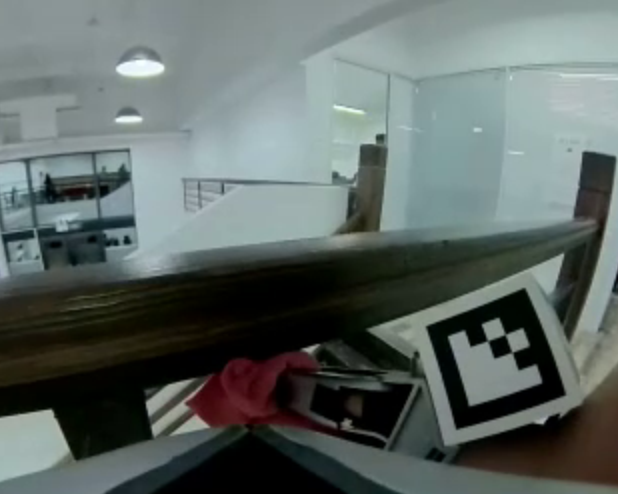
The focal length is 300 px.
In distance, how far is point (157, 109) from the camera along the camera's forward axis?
6.010 metres

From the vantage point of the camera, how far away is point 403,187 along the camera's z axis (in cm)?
417.7

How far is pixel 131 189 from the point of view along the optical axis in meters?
6.683

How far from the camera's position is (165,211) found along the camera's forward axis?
7.120 m

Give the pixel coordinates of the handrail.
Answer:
(167, 311)

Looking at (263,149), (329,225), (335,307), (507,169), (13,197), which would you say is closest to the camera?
(335,307)

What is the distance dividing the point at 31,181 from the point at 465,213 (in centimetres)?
859.8

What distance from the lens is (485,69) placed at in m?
3.097

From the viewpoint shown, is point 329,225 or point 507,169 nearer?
point 329,225

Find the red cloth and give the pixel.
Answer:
(249,391)

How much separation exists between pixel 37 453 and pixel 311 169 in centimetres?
351.3

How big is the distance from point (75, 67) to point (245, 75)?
3.579m

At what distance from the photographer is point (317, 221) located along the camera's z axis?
217.2 centimetres

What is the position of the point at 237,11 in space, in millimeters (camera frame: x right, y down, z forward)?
(-774, -3009, 3287)

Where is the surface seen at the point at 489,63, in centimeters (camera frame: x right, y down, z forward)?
(206.9, -206.4, 304.1)

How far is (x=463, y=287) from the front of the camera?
35.8 centimetres

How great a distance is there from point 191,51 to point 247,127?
79.45 inches

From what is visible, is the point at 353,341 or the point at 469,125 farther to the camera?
the point at 469,125

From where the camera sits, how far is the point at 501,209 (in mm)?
3234
